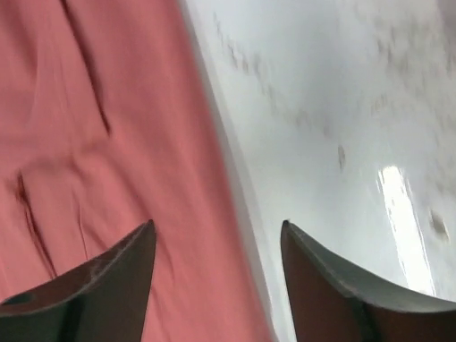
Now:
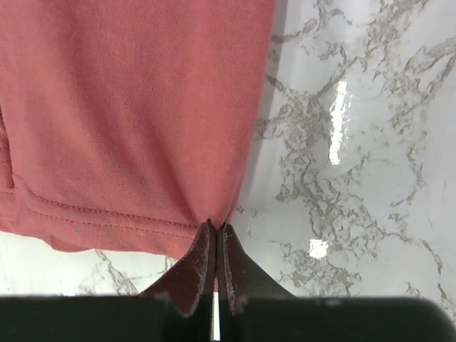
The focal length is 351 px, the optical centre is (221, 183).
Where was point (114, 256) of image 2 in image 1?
out of view
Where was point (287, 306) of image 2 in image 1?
on the gripper
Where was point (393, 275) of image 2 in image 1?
out of view
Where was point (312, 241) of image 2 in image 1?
out of view
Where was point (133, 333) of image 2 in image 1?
on the gripper
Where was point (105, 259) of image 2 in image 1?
out of view
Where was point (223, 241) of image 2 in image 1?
on the gripper
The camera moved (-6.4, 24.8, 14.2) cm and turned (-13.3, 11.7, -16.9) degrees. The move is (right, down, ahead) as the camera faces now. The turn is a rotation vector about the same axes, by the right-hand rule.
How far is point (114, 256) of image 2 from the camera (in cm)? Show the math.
Match in image 1: out of view, so can't triangulate
Depth ≈ 17.4 cm
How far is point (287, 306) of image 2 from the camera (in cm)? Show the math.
Match in image 1: it moves with the camera, so can't triangulate
Depth ≈ 3.4 cm
